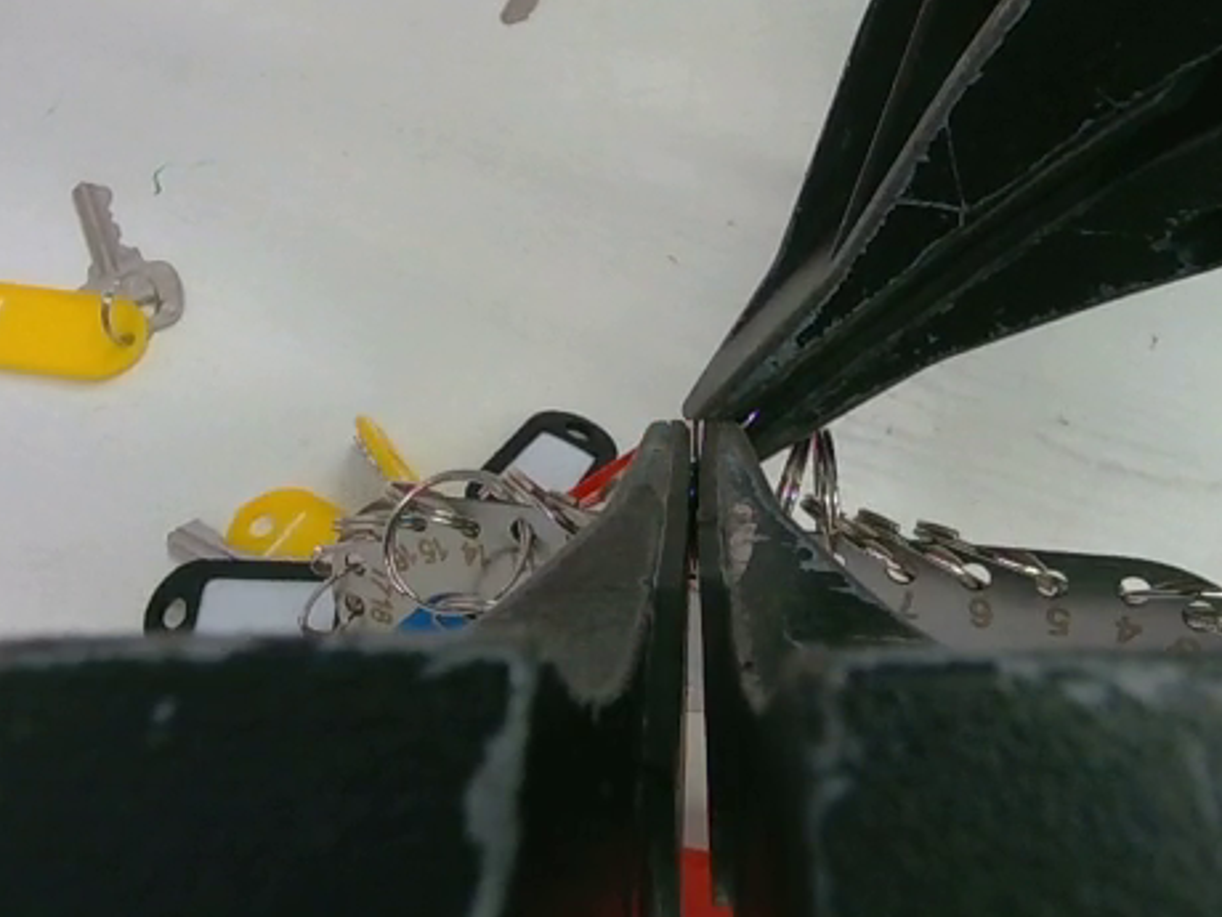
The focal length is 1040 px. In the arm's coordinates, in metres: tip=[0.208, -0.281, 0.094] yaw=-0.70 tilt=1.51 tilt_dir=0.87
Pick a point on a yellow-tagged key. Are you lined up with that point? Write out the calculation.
Yellow-tagged key: pixel (78, 336)
Where the gripper would land if lowered straight down: (672, 637)
Offset right in the picture ≈ -0.139 m
Offset up in the picture ≈ 0.064 m
Picture right, in the arm's axes = (cos(yaw), sin(yaw)) = (cos(-0.70), sin(-0.70)) = (0.765, -0.644)
Picture up, in the arm's axes = (-sin(yaw), cos(yaw)) = (0.644, 0.765)
Move = offset right * picture right + offset up * picture up = -0.139 * (0.765, -0.644) + 0.064 * (0.644, 0.765) = (-0.065, 0.138) m
Target = tip + move = (0.208, -0.281) + (-0.065, 0.138) = (0.143, -0.143) m
Length of the move = sqrt((-0.065)^2 + 0.138^2) = 0.153 m
Lined up (within 0.02 m)? 0.153 >= 0.02, so no
